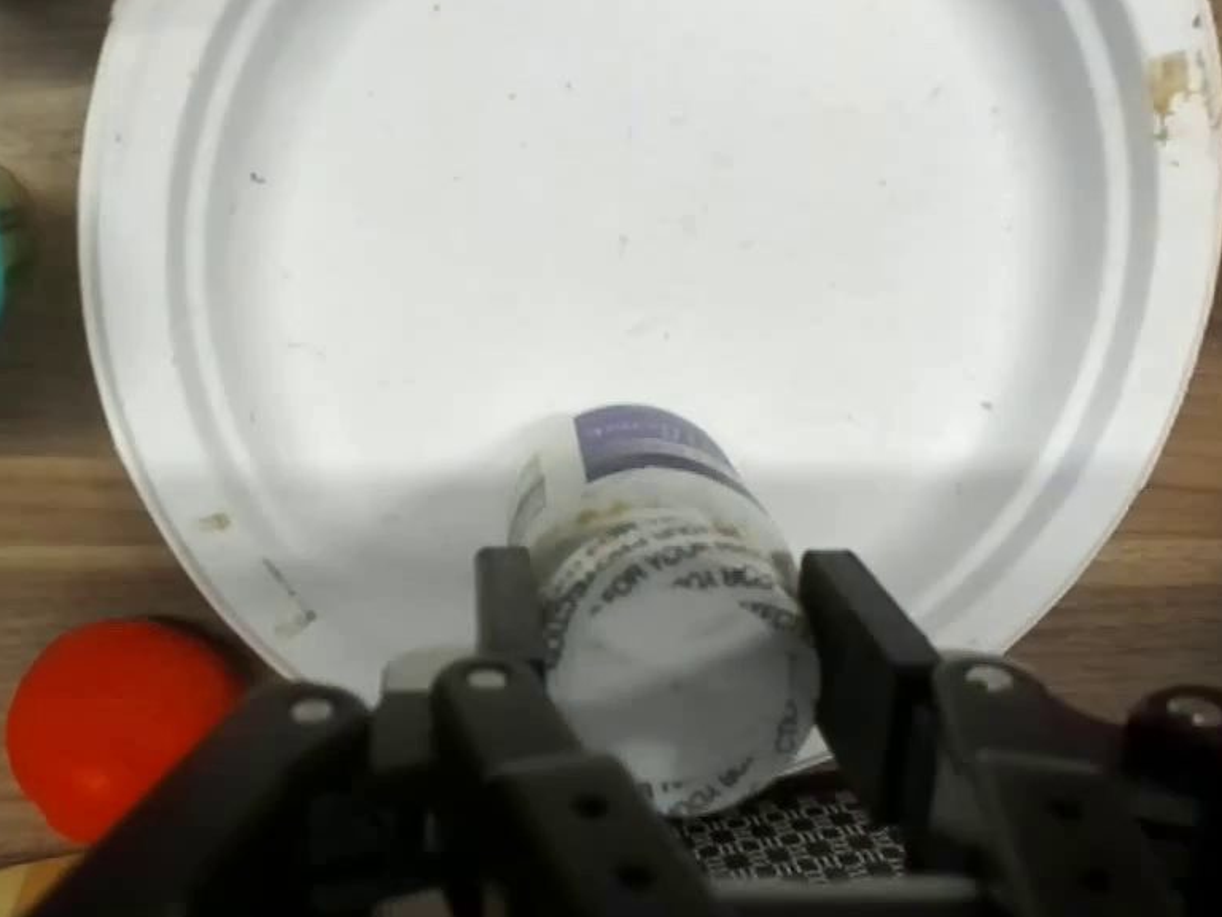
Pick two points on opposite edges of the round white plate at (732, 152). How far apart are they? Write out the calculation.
True span ~ 21.8 cm
Edge pixels: (85, 288), (1211, 288)
Span in pixels = 1211 - 85 = 1126 px
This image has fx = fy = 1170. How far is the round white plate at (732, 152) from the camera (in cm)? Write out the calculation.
Distance from the camera = focal length * true span / span in pixels = 1170 * 21.8 / 1126 = 22.7 cm
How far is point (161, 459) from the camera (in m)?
0.221
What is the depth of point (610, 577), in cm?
15.4
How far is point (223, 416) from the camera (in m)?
0.226
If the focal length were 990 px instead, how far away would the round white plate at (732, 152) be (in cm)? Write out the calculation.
Distance from the camera = focal length * true span / span in pixels = 990 * 21.8 / 1126 = 19.2 cm
